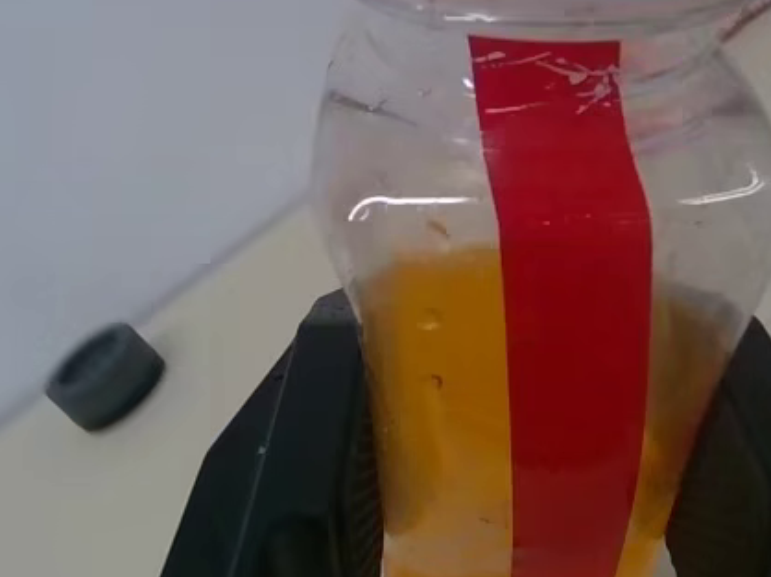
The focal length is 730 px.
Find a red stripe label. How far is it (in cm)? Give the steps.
Location: (554, 373)
Edges: (507, 357), (647, 350)
Size in the image = √((647 - 507)² + (357 - 350)²) = 140 px
Physical size ≈ 1.2 cm
Depth = focal length · physical size / size in the image = 730 · 1.2 / 140 = 6.3 cm
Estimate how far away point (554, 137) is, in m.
0.065
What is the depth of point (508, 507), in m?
0.069
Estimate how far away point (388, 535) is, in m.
0.075
